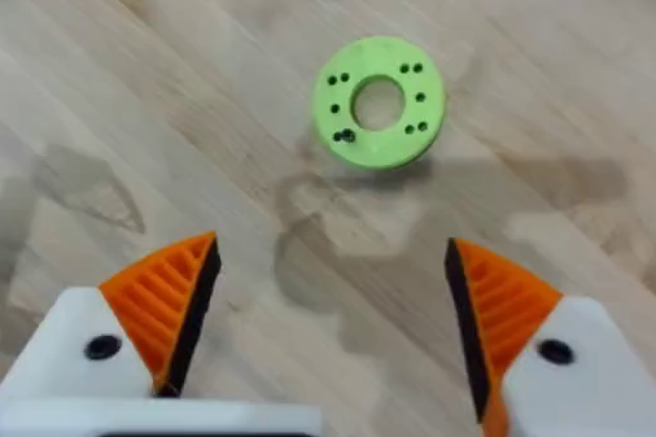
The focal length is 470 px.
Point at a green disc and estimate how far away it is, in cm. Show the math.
Location: (379, 57)
Edge pixels: (379, 36), (379, 169)
Size in pixels = 169 − 36 = 133 px
True size ≈ 8.8 cm
Depth = focal length × true size ÷ size in pixels = 470 × 8.8 ÷ 133 = 31.1 cm
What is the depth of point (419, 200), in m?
0.339
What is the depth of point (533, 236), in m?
0.330
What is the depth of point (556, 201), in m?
0.326
